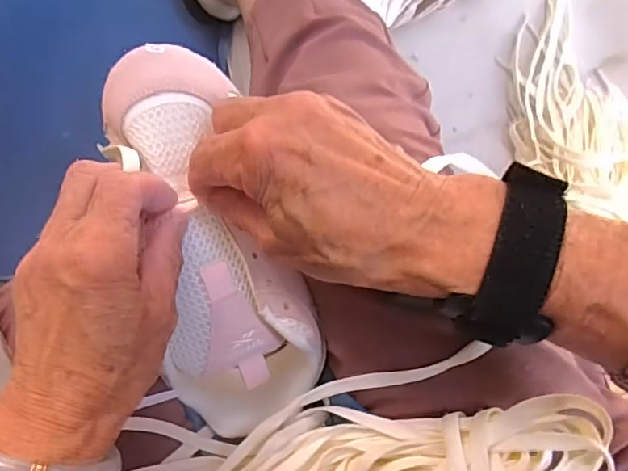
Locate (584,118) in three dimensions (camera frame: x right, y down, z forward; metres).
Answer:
(0.271, -0.115, 0.648)

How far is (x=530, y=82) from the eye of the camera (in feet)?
2.18

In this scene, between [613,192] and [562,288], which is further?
[613,192]

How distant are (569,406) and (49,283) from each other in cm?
24.7

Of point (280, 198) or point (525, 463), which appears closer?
point (280, 198)

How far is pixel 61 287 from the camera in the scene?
0.689 ft

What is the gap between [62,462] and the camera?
0.641ft

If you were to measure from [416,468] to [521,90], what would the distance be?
0.49 m

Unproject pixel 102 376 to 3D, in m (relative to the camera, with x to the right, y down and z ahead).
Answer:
(-0.087, 0.057, 0.211)

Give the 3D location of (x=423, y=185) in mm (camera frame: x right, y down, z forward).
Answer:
(39, -17, 220)

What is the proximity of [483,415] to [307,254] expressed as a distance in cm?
12.7

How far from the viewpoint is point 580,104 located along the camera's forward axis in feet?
2.14

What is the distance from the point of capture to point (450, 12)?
67.5 cm

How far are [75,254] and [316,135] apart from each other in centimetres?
10.5

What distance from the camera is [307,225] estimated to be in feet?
0.71

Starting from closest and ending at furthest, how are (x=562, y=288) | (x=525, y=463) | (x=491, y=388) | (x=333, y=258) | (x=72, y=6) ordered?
(x=562, y=288) → (x=333, y=258) → (x=525, y=463) → (x=491, y=388) → (x=72, y=6)

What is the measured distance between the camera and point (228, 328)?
0.29 metres

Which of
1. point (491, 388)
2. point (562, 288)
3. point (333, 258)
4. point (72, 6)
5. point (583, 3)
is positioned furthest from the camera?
point (583, 3)

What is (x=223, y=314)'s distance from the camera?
29.2cm

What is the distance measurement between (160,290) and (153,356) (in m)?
0.03

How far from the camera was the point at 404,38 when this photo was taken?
2.194 ft

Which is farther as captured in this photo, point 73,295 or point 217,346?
point 217,346

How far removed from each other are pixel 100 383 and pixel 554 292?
0.17m
